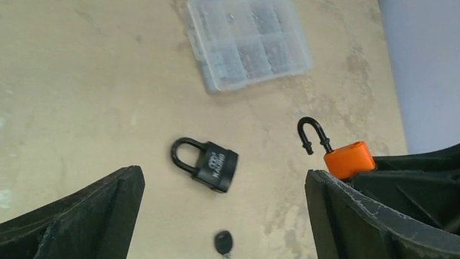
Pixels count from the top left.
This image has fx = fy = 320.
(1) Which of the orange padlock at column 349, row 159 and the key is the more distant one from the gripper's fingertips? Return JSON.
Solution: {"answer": "key"}
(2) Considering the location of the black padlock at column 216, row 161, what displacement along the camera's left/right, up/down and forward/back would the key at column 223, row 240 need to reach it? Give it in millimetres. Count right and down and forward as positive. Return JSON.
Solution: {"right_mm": -8, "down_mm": -104, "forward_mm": -6}
